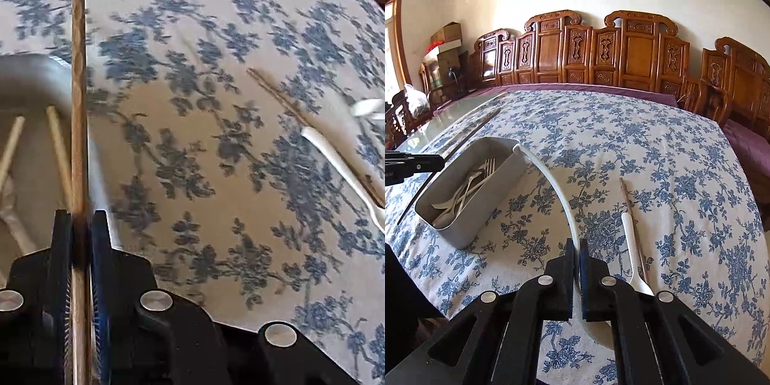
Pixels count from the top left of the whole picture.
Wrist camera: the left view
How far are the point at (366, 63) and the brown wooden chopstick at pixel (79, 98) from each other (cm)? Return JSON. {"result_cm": 39.3}
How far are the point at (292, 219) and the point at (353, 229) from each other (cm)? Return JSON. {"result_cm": 6.0}
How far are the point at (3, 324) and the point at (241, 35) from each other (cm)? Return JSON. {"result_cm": 36.8}
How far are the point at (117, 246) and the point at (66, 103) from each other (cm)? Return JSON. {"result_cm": 10.8}
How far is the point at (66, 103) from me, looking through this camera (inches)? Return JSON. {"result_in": 10.5}
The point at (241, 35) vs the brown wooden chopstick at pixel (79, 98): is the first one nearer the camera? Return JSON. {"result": false}
